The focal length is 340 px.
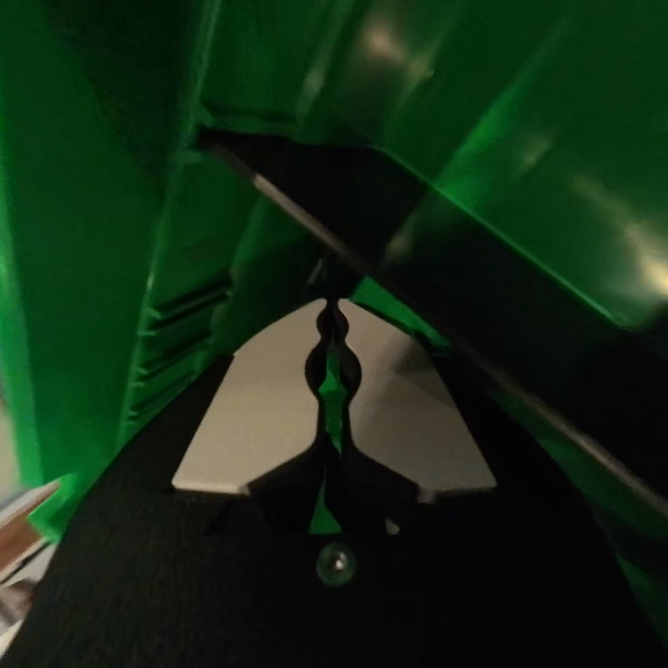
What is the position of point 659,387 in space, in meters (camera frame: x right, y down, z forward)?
(0.082, 0.013, 0.086)

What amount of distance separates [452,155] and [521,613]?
0.113 meters

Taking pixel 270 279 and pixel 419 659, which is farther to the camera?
pixel 270 279

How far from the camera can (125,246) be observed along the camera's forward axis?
0.066 meters

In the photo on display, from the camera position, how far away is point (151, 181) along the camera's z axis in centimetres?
6.0

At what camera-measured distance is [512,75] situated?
0.092m

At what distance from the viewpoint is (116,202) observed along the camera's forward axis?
0.058 meters

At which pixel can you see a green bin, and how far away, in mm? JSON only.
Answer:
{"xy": [81, 185], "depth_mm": 52}

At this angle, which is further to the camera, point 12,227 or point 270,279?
point 270,279

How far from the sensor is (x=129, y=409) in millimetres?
108

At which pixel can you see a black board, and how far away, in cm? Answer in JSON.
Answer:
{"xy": [348, 189], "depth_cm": 7.7}

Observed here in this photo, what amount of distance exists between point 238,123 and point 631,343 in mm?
121

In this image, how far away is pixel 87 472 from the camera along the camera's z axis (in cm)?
11.4

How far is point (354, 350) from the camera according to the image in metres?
0.099

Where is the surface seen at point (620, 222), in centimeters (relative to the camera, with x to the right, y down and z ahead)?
(8.1, -3.2, 9.6)

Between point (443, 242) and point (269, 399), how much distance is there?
0.057 metres

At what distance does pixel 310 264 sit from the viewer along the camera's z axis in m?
0.136

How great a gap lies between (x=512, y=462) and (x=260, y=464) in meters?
0.051

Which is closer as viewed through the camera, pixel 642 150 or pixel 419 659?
pixel 419 659
